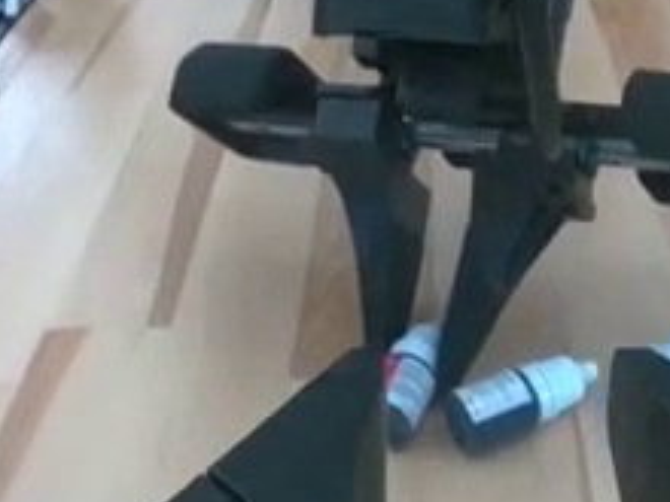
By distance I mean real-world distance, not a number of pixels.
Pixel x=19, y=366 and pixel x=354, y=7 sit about 166 mm from each other.
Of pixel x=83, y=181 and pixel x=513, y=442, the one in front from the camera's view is pixel x=513, y=442.
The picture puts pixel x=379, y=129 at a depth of 300 mm.
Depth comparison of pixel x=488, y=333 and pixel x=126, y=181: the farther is pixel x=126, y=181.
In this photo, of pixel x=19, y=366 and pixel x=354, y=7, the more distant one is pixel x=19, y=366.
